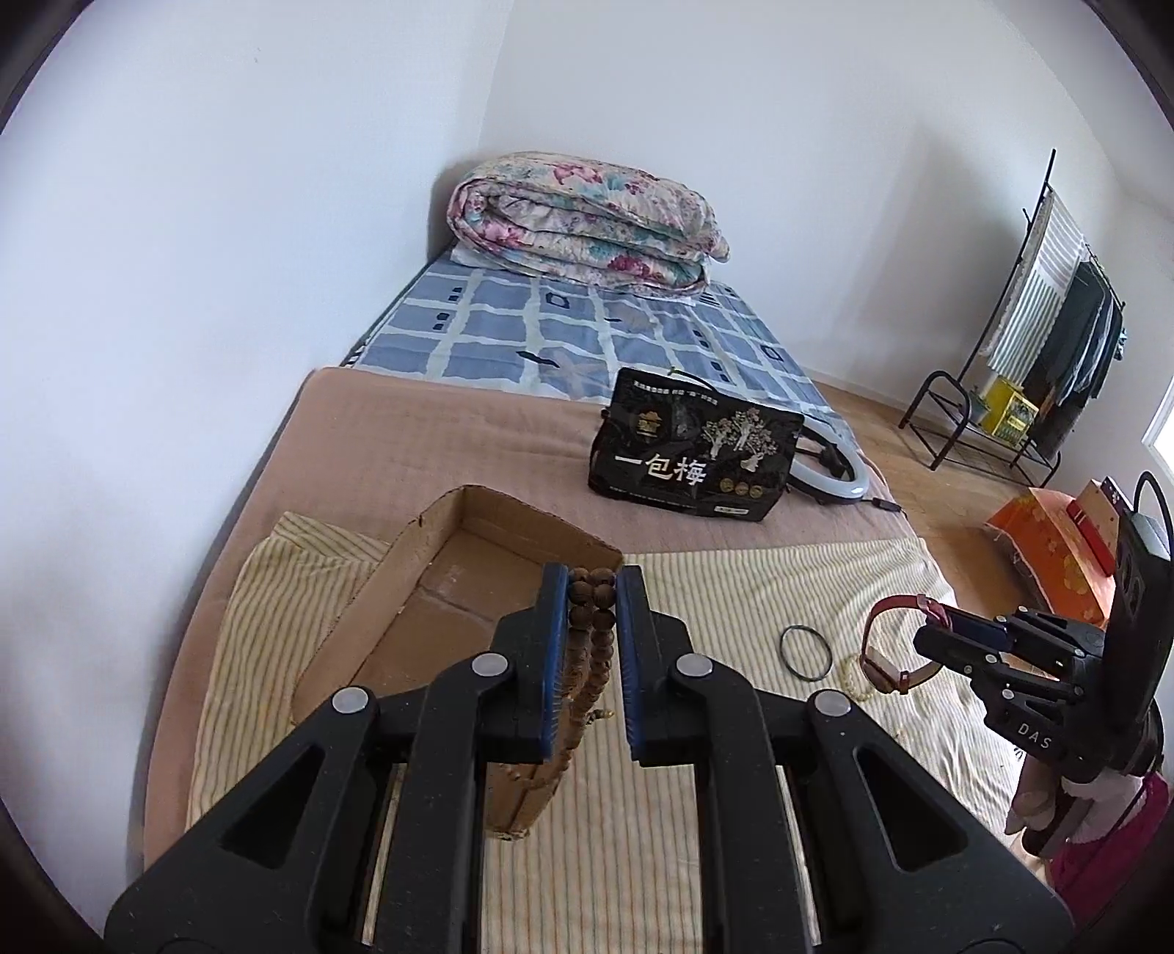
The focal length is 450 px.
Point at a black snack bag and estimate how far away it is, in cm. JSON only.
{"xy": [674, 445], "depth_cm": 50.0}
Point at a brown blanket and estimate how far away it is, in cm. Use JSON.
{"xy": [368, 448], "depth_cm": 48.1}
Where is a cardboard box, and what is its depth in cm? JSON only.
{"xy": [467, 564], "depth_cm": 39.4}
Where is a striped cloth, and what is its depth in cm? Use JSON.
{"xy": [299, 577], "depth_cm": 33.5}
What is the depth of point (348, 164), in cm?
45.2
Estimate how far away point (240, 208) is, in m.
0.271
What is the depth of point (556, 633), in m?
0.090
